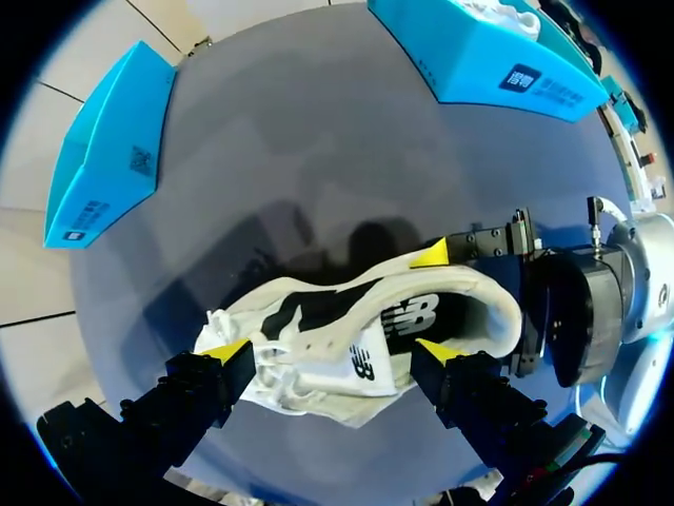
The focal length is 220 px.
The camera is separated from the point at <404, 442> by 0.21 metres.
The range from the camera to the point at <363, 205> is 0.22 metres.
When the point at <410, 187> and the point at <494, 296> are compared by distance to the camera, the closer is the point at <494, 296>.
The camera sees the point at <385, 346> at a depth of 0.12 metres.
